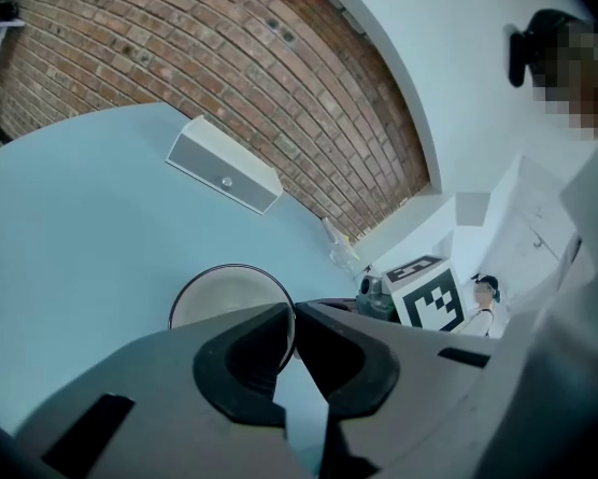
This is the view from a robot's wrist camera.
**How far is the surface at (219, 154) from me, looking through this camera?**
Estimated at 256 mm.

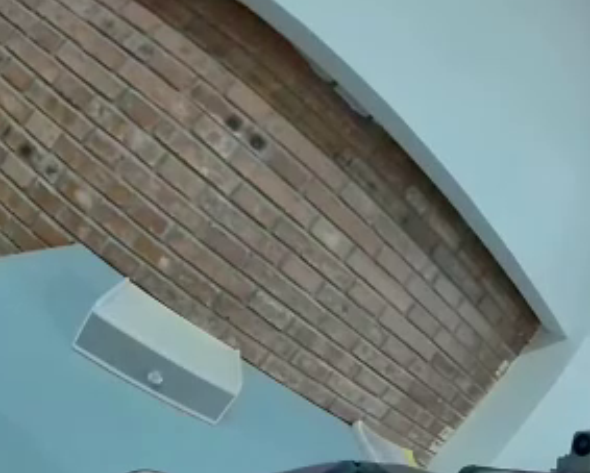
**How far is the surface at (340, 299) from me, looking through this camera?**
Estimated at 777 mm.

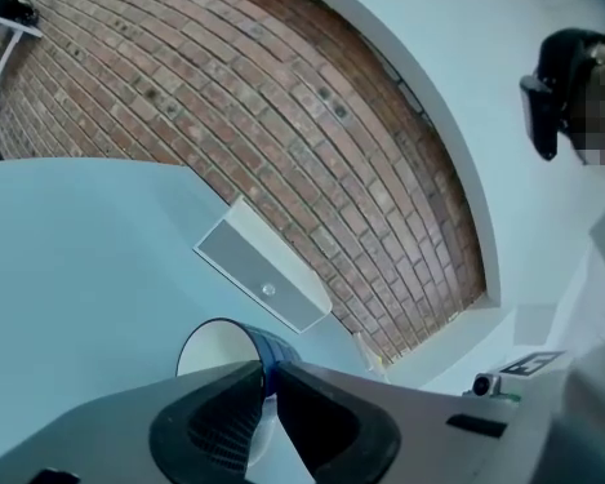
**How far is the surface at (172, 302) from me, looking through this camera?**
Estimated at 153 mm.

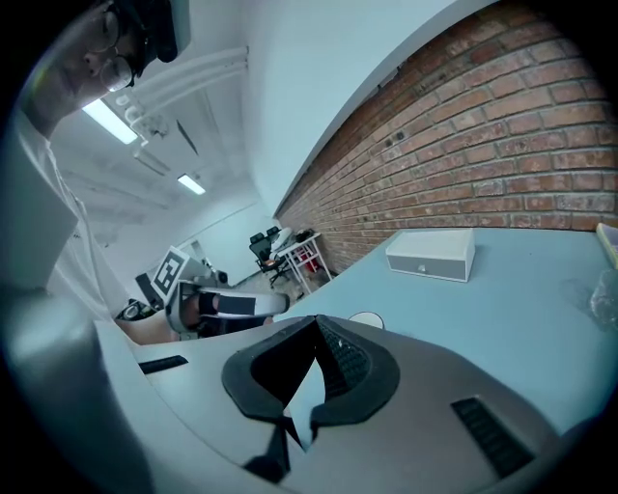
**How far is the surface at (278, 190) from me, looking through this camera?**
Estimated at 2096 mm.

